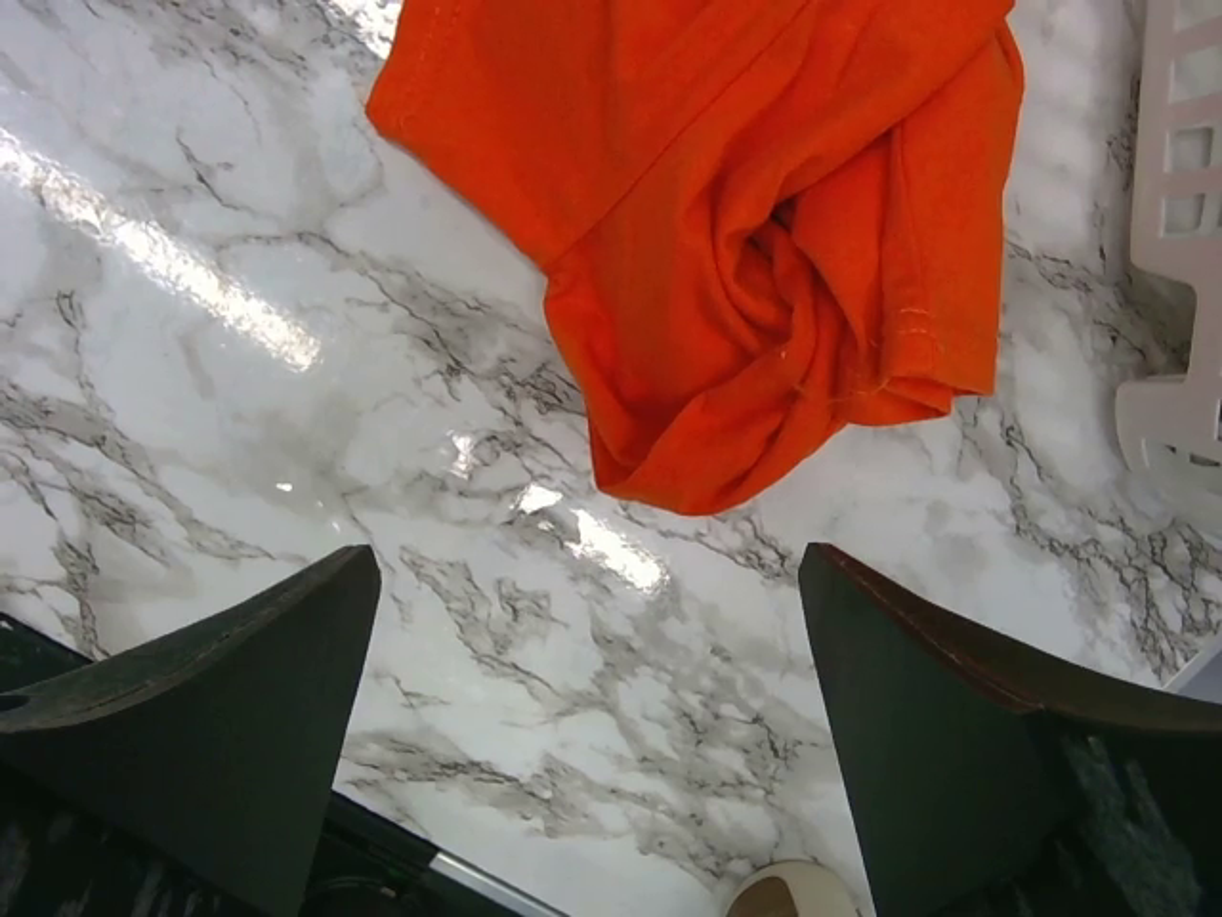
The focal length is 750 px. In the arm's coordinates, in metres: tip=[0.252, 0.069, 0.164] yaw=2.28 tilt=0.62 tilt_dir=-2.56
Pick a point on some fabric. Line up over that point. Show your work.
Fabric: at (749, 190)
Where the gripper would land: (565, 415)
Gap right in the image ≈ 0.051 m
Gap up in the image ≈ 0.078 m
Image right, in the arm's axes = (cos(yaw), sin(yaw)) = (cos(2.28), sin(2.28)) = (-0.651, 0.759)
Image up, in the arm's axes = (-sin(yaw), cos(yaw)) = (-0.759, -0.651)
Move = gap right × image right + gap up × image up = 0.051 × (-0.651, 0.759) + 0.078 × (-0.759, -0.651) = (-0.092, -0.012) m
Goal = tip + move = (0.252, 0.069) + (-0.092, -0.012) = (0.160, 0.057) m
Length of the move = √((-0.092)² + (-0.012)²) = 0.093 m
Lined up already (within 0.02 m)? 0.093 ≥ 0.02, so no
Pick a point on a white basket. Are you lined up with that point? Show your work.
White basket: at (1169, 428)
Where the gripper would land: (565, 415)
Gap right in the image ≈ 0.220 m
Gap up in the image ≈ -0.002 m
Image right, in the arm's axes = (cos(yaw), sin(yaw)) = (cos(2.28), sin(2.28)) = (-0.651, 0.759)
Image up, in the arm's axes = (-sin(yaw), cos(yaw)) = (-0.759, -0.651)
Move = gap right × image right + gap up × image up = 0.220 × (-0.651, 0.759) + (-0.002) × (-0.759, -0.651) = (-0.142, 0.168) m
Goal = tip + move = (0.252, 0.069) + (-0.142, 0.168) = (0.110, 0.237) m
Length of the move = √((-0.142)² + 0.168²) = 0.220 m
Lined up (within 0.02 m)? 0.220 ≥ 0.02, so no
